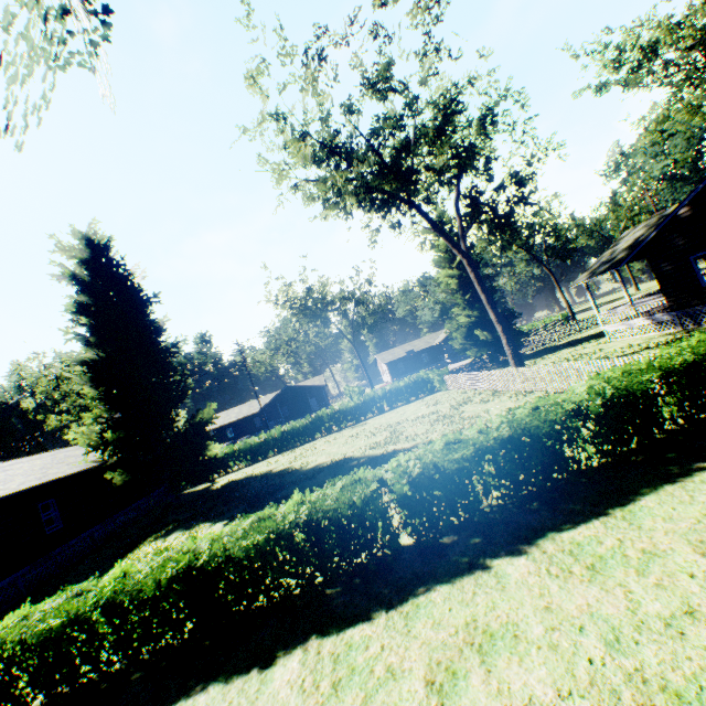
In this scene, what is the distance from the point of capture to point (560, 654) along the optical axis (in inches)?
161

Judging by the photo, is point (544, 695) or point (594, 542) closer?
point (544, 695)

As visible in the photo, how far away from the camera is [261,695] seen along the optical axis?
5.16 metres

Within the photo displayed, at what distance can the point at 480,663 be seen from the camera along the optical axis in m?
4.36

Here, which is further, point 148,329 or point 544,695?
point 148,329

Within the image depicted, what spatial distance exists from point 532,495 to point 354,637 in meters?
4.45

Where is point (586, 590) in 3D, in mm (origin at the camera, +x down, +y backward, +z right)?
(3254, -4832, 3194)

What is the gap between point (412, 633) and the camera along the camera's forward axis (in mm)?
5238

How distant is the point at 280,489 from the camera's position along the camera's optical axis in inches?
687

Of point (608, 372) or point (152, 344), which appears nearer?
point (608, 372)

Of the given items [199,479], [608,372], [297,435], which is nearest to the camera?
[608,372]

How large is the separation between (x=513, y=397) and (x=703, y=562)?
13972 millimetres

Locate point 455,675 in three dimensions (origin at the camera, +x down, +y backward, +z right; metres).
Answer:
(3.96, -4.33, 1.25)

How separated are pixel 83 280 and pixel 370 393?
2349 centimetres

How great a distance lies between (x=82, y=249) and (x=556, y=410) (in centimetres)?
2808

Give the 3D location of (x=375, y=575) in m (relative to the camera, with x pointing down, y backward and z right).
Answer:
(4.46, -7.09, 0.45)

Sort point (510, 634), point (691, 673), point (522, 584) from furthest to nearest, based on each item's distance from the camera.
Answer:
point (522, 584) > point (510, 634) > point (691, 673)

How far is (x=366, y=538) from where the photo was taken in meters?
7.09

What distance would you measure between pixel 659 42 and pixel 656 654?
44266 millimetres

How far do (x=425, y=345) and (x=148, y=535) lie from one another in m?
55.5

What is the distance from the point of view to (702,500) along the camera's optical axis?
5.71 metres

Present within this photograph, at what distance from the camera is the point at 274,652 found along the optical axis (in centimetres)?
597

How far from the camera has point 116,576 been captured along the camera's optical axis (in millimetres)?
7473
